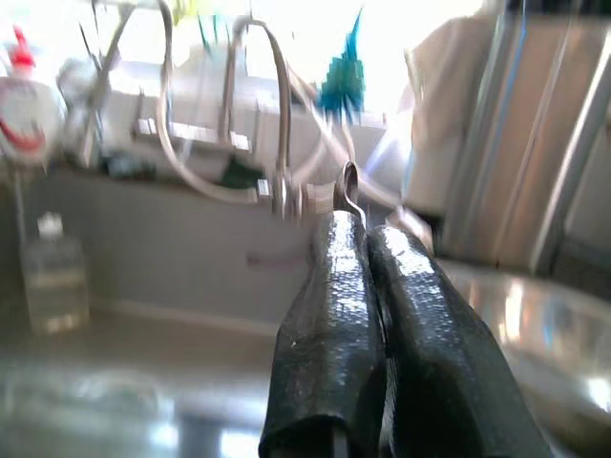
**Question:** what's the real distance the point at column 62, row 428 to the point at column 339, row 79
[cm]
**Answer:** 49.4

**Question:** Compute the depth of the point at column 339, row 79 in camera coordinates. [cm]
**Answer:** 44.0

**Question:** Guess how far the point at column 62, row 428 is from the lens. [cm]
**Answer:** 42.0

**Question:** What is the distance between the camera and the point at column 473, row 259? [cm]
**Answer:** 38.8

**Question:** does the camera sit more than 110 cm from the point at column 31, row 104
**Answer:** No

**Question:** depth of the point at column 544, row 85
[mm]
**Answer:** 340

